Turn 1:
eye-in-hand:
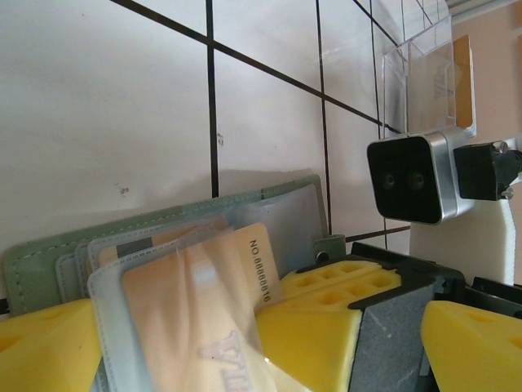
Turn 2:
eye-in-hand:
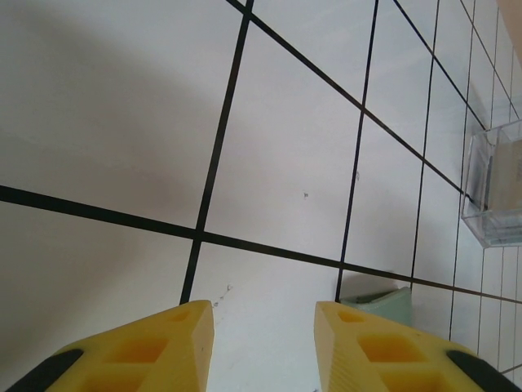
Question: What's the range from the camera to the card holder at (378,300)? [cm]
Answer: 21.0

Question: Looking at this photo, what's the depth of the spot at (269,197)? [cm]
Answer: 15.1

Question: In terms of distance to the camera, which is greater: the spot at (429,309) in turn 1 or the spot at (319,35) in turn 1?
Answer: spot at (319,35) in turn 1

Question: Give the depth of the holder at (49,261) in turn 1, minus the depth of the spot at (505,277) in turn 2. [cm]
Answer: -37.1

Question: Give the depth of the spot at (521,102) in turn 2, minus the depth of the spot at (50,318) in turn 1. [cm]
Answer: 47.0

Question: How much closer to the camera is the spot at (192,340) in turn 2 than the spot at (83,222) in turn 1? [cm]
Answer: 3.1

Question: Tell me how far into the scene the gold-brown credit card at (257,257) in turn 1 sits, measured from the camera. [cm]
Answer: 13.0

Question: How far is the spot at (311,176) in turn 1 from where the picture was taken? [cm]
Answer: 20.4

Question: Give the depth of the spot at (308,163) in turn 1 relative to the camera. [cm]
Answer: 20.2

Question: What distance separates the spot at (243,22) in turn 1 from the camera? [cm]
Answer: 16.4

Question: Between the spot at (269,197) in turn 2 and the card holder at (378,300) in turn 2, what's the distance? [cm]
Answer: 11.6

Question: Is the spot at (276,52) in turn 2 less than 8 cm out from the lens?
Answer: No.

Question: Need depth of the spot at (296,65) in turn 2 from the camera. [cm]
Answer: 16.5

